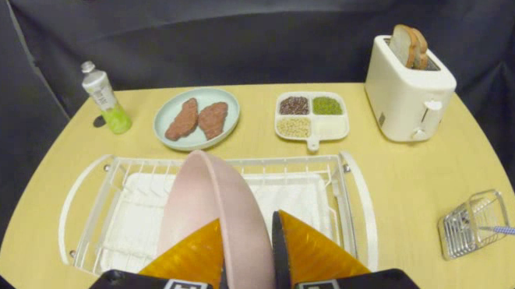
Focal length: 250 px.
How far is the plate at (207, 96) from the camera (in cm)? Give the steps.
True span ≈ 20.9 cm
Edge pixels: (154, 130), (239, 108)
Span in pixels = sqrt((239 - 154)^2 + (130 - 108)^2) = 88 px
Distance from the camera = focal length * true span / span in pixels = 250 * 20.9 / 88 = 59.4 cm
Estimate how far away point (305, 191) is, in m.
0.404
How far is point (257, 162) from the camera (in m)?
0.426
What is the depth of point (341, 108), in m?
0.564
